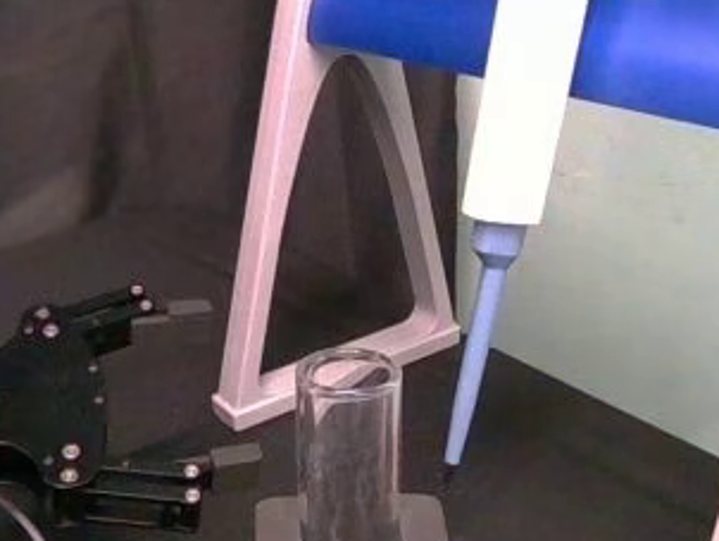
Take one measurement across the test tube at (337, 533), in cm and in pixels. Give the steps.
Physical size: about 1.5 cm
Edge pixels: (303, 535), (398, 531)
Size in the image = sqrt((398 - 303)^2 + (535 - 531)^2) = 95 px
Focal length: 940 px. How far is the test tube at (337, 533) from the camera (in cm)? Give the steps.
Depth = focal length * physical size / size in the image = 940 * 1.5 / 95 = 14.8 cm
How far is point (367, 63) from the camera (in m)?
0.491
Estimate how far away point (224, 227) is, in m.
0.786
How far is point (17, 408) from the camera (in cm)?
33.8
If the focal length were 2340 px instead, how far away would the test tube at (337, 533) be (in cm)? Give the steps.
Depth = focal length * physical size / size in the image = 2340 * 1.5 / 95 = 36.9 cm
